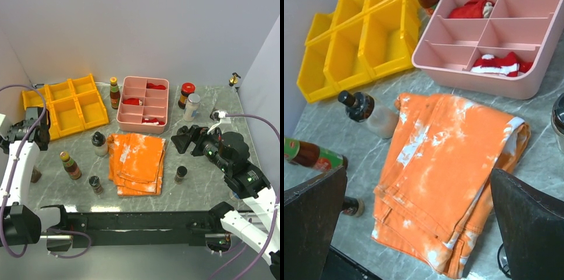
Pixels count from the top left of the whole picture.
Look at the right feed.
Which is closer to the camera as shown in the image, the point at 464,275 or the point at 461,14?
the point at 464,275

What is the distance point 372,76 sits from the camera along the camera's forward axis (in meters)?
0.616

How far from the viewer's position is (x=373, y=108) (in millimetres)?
495

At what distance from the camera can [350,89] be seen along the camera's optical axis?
0.702 m

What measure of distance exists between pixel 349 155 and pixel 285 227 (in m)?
0.541

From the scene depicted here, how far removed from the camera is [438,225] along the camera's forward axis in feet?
1.294

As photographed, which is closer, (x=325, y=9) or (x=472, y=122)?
(x=472, y=122)

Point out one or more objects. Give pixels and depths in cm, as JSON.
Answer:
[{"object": "orange cloth", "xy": [440, 182], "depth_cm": 42.7}]

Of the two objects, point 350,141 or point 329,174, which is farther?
point 350,141

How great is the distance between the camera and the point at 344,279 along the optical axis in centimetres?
49.3

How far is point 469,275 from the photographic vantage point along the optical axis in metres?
0.382

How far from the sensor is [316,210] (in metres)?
0.110

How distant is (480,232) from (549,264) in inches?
12.53

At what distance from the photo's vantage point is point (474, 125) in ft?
1.370

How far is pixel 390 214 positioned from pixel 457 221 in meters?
0.133

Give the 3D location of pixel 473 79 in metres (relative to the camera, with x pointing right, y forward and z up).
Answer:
(0.083, 0.430, 0.102)

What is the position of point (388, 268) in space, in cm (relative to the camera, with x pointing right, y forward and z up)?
(-6.4, 45.6, -23.2)

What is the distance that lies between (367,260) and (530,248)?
1.519 ft
